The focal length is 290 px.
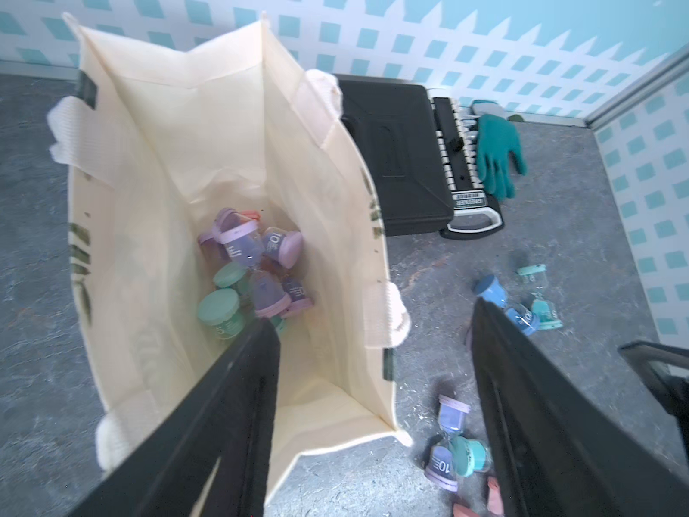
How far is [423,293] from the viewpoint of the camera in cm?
46.1

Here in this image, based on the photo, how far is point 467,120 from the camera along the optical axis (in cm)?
53.3

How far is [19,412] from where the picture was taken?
312 millimetres

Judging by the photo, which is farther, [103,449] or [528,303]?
[528,303]

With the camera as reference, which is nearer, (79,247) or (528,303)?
(79,247)

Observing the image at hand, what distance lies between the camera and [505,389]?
2.93 inches

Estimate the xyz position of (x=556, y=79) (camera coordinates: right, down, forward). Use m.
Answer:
(0.409, -0.323, 0.538)

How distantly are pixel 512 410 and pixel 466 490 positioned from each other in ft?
1.471

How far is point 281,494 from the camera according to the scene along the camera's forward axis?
1.146 ft

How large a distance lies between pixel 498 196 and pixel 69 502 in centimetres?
68.5

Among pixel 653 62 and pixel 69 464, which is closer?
pixel 69 464

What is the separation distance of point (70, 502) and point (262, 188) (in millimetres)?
360

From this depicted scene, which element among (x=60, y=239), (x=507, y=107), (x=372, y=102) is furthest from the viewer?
(x=507, y=107)

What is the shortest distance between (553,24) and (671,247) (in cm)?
47.8

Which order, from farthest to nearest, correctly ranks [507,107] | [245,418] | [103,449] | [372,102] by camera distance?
1. [507,107]
2. [372,102]
3. [103,449]
4. [245,418]

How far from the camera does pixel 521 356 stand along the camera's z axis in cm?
6.9

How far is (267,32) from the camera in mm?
190

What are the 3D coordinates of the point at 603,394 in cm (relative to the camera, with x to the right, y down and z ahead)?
(44.1, 21.7, 48.8)

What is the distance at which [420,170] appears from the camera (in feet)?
1.474

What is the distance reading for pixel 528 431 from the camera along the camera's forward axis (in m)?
0.064

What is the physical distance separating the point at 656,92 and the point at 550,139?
0.682ft

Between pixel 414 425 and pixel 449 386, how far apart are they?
0.081 meters

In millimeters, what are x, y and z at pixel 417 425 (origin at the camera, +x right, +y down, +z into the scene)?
(106, 225, 422)
